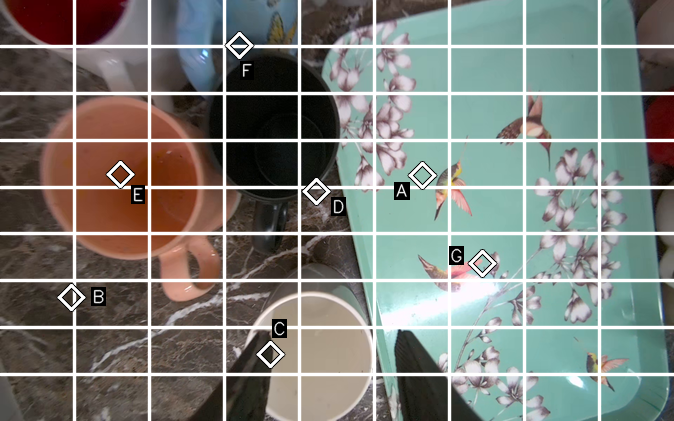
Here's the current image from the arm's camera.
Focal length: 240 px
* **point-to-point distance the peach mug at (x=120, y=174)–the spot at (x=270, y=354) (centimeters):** 18.0
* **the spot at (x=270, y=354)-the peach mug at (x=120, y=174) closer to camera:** spot at (x=270, y=354)
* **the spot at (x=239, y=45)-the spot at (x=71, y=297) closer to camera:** spot at (x=239, y=45)
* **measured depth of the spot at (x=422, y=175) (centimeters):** 23.8
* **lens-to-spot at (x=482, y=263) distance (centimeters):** 24.8
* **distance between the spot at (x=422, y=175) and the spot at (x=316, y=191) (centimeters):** 10.7
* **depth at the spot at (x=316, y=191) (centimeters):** 23.6
